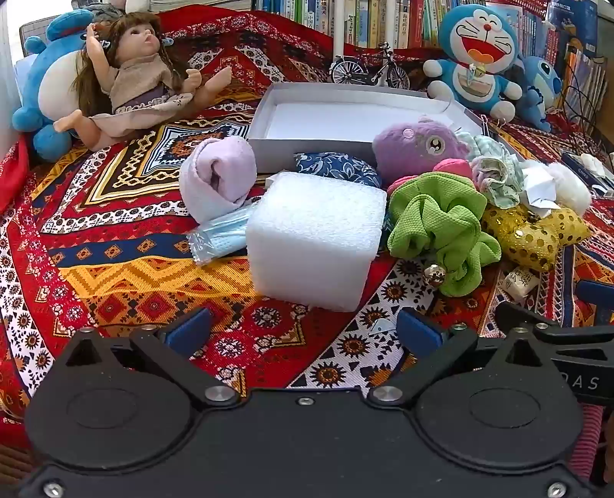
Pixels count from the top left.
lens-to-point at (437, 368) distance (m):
0.066
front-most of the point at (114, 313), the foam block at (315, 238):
foam block at (315, 238)
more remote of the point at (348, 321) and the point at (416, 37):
point at (416, 37)
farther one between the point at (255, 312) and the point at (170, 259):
point at (170, 259)
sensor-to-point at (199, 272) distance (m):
0.173
